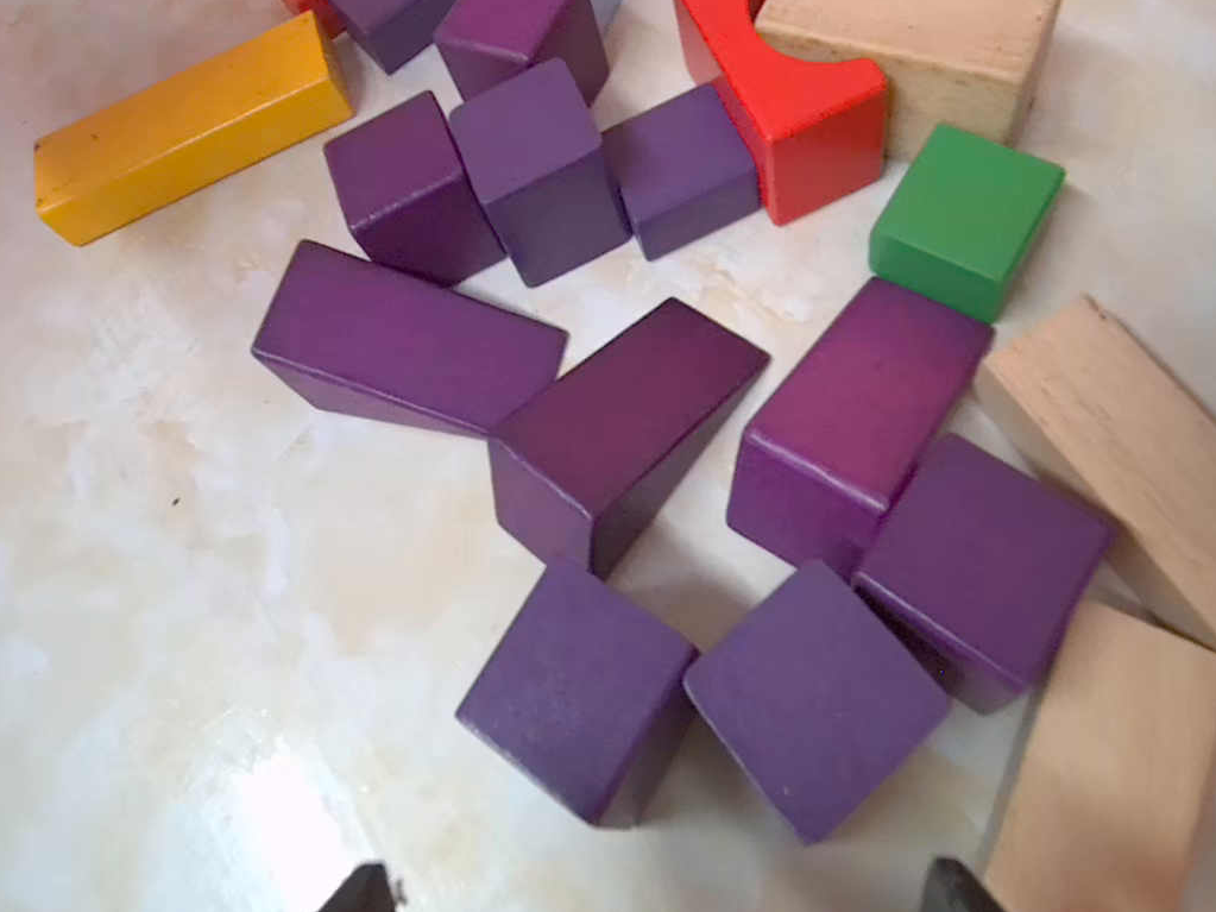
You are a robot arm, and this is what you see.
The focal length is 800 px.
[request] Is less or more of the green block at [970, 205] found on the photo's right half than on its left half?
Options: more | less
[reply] more
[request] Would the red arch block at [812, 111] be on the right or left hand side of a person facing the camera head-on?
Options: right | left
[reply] left
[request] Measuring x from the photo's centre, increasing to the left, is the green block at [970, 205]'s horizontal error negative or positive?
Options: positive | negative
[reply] negative
